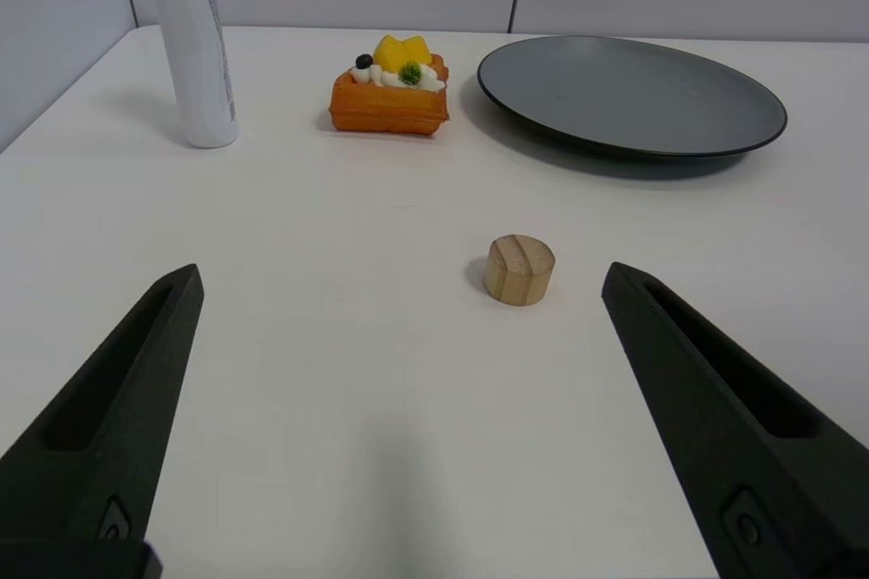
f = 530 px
Operator: Let's figure out how wide the small wooden disc at (521, 258) is. [centimeters]
Robot: I'd say 3.1 cm.
